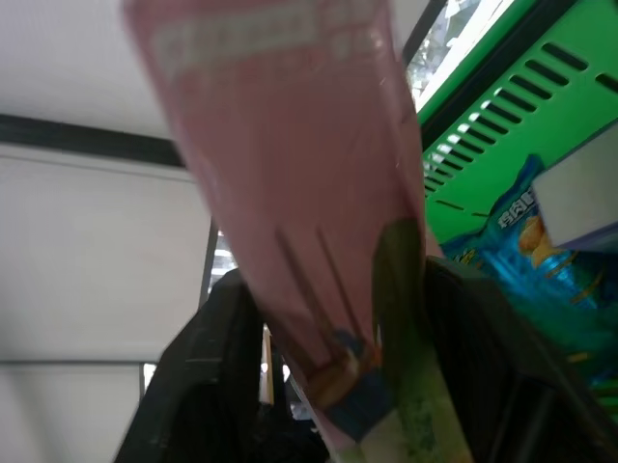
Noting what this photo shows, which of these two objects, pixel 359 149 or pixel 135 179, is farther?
pixel 135 179

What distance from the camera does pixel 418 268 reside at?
0.266ft

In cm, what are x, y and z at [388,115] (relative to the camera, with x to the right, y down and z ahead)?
(1.5, -2.2, 7.1)

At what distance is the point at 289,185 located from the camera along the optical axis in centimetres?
6.9

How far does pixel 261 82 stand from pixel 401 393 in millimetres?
70

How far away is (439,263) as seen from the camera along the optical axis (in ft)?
0.276

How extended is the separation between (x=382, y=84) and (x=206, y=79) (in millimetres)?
31

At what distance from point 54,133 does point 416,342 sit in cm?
96.8

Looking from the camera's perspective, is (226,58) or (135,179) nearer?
(226,58)

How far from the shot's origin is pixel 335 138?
7.0 centimetres

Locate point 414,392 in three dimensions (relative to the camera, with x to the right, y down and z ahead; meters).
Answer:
(0.023, 0.035, 0.083)

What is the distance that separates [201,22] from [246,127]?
18 millimetres

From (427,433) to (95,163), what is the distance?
93.3cm

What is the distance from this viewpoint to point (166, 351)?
2.65 inches

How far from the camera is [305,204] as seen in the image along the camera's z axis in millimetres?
70

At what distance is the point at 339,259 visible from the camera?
0.239ft

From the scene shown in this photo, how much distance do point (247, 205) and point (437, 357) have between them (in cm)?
5.3

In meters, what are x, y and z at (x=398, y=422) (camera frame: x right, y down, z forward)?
(0.020, 0.042, 0.083)

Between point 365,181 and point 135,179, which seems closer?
point 365,181

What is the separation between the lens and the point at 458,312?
76 millimetres

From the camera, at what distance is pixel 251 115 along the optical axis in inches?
2.61
